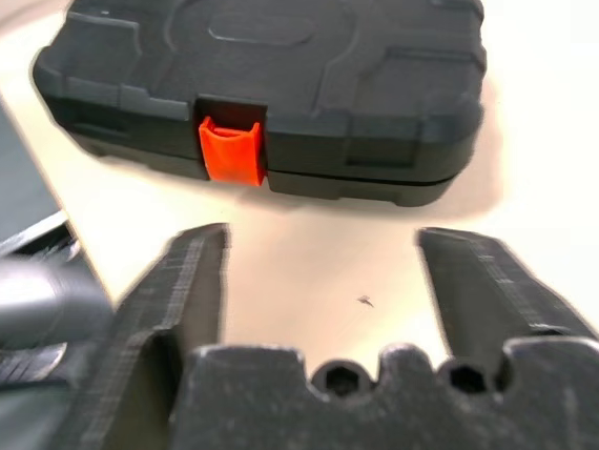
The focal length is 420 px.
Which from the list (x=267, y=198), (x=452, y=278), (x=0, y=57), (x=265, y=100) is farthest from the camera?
(x=0, y=57)

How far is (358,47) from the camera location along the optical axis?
0.209 m

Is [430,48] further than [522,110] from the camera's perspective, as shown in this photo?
No

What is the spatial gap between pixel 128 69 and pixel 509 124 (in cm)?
21.3

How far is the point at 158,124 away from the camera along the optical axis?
0.663 ft

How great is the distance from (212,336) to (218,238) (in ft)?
0.091

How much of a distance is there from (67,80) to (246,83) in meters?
0.091

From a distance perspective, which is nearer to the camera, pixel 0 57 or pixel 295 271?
pixel 295 271

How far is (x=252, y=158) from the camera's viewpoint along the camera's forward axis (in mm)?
197

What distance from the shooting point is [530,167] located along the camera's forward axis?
0.231 metres

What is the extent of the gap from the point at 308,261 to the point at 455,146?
87mm

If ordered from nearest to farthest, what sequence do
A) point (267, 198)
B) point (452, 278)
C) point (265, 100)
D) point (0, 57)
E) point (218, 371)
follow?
point (218, 371) < point (452, 278) < point (265, 100) < point (267, 198) < point (0, 57)

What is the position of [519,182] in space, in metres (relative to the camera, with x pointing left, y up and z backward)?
(-0.120, 0.023, -0.227)

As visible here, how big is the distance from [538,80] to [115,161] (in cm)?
26.7

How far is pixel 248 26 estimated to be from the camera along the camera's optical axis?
0.718 feet

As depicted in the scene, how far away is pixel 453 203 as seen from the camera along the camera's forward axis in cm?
22.2

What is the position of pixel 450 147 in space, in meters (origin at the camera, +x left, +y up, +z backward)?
(-0.066, 0.034, -0.182)

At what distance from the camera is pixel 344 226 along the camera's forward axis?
0.219 meters

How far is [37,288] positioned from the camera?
0.439m

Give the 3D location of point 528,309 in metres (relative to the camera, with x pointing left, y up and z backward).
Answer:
(-0.035, -0.013, -0.064)

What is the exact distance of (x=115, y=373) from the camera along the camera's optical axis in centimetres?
6.2

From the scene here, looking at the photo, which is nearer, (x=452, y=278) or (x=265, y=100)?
(x=452, y=278)

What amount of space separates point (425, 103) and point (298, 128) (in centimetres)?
5.9
